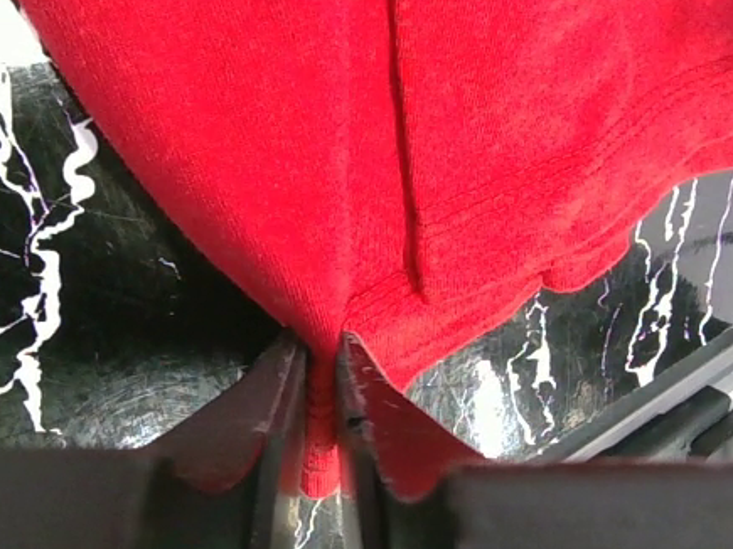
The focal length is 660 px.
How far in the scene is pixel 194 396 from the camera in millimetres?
142

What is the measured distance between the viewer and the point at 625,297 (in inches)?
9.08

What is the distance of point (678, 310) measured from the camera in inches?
10.09

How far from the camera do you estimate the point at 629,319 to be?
237mm

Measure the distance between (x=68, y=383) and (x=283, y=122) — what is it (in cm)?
6.5

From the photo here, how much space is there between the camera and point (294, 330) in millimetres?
137

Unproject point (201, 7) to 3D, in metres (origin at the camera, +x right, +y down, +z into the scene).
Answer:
(-0.027, -0.044, 0.107)

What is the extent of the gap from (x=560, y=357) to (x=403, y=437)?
0.14m

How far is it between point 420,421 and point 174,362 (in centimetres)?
6.4

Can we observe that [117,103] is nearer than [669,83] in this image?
Yes

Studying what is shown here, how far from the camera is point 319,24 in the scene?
0.380 ft

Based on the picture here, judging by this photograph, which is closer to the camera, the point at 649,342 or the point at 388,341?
the point at 388,341

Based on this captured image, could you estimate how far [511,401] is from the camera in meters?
0.21

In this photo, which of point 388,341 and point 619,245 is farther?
point 619,245

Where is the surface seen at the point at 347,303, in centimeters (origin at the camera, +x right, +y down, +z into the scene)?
(-0.4, 0.6, 14.4)

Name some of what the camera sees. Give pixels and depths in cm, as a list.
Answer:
- crimson shirt (457, 110): 14.0 cm

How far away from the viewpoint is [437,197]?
0.476ft
